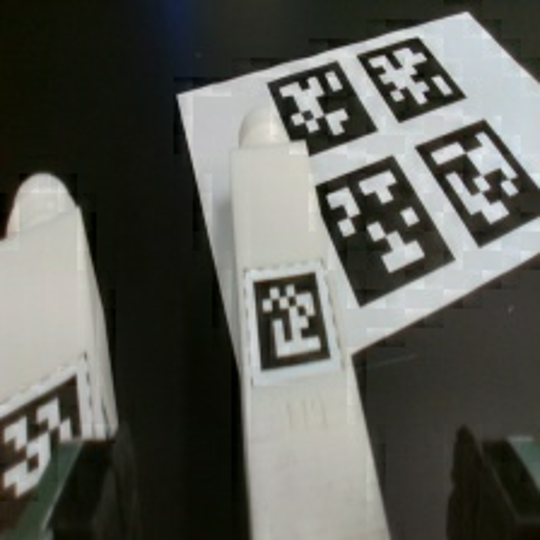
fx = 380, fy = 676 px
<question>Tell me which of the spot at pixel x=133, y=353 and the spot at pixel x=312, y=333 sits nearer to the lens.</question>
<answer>spot at pixel x=312, y=333</answer>
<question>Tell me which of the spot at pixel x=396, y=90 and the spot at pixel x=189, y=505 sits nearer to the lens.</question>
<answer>spot at pixel x=189, y=505</answer>
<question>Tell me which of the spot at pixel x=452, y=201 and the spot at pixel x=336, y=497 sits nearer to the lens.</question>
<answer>spot at pixel x=336, y=497</answer>
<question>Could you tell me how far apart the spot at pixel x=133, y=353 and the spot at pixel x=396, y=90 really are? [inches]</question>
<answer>6.7</answer>
